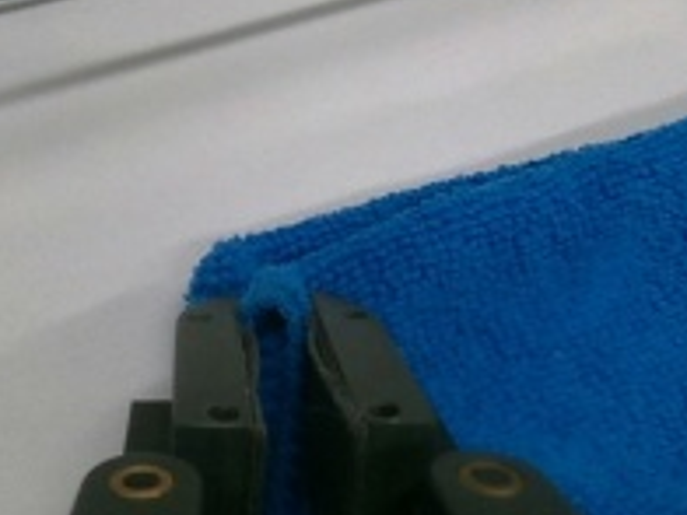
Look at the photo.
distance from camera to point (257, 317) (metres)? 0.095 metres
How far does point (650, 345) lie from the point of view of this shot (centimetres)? 11.2 centimetres
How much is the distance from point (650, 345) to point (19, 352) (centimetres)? 8.9 centimetres
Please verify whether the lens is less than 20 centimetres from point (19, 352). yes
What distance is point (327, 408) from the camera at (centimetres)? 8.0 centimetres
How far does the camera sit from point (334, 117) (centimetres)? 14.7 centimetres
